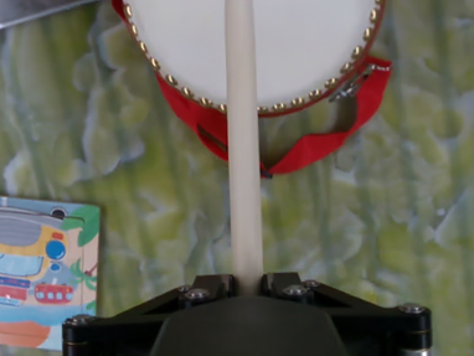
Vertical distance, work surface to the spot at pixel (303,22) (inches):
4.5
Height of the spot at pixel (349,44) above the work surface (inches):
4.4
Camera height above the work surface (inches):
18.7
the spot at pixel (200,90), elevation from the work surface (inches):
4.4
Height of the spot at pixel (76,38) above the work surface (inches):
0.0
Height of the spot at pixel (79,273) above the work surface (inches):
0.0
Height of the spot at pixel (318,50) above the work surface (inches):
4.4
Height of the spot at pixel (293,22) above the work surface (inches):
4.5
